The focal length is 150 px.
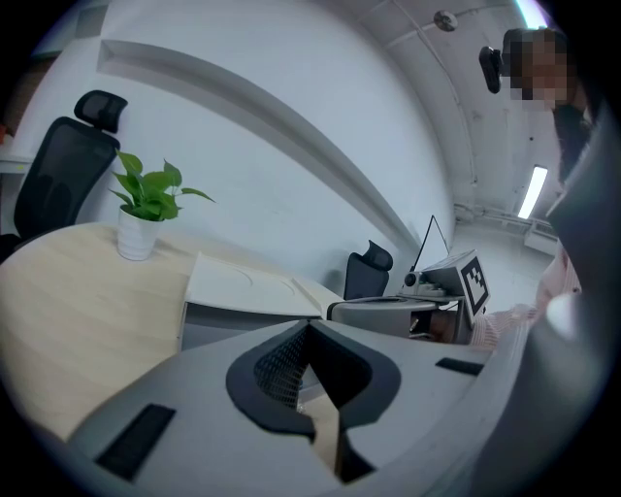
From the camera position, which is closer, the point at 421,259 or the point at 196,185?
the point at 196,185

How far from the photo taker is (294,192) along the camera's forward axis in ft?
2.742

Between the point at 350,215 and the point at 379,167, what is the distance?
0.426 metres

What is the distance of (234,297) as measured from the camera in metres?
0.200

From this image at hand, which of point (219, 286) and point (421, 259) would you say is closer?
point (219, 286)

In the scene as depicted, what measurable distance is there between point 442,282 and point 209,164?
0.890 m

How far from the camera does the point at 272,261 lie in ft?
2.869

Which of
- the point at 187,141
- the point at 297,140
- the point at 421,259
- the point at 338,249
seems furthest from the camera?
the point at 421,259

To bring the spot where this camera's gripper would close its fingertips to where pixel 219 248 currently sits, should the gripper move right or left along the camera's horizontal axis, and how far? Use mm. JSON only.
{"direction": "left", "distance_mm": 394}

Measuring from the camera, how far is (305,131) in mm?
689

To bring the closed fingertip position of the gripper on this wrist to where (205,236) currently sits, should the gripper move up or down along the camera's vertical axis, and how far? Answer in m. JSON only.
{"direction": "up", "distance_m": 0.104}

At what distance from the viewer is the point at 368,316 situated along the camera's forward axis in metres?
0.126

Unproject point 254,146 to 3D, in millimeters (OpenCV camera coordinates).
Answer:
(-279, -524, 654)

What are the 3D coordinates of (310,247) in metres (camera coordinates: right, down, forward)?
(0.019, 0.005, 0.992)

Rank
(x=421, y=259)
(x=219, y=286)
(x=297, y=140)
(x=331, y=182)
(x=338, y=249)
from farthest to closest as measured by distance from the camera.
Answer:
(x=421, y=259)
(x=338, y=249)
(x=331, y=182)
(x=297, y=140)
(x=219, y=286)

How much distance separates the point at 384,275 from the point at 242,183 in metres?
1.246

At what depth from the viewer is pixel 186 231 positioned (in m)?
0.605

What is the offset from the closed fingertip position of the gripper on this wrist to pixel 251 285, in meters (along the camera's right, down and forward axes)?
(-0.114, 0.021, 0.152)

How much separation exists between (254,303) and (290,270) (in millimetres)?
746

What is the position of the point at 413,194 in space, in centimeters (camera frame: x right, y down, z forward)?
(109.5, -53.7, 128.4)

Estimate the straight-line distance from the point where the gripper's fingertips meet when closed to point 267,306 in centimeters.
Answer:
14.2

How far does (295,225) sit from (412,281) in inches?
30.76

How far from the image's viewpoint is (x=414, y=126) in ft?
3.611

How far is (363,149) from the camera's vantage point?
0.825 m

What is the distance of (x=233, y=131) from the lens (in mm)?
581

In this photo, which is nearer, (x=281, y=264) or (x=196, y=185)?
(x=196, y=185)

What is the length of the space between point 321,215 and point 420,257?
1090mm
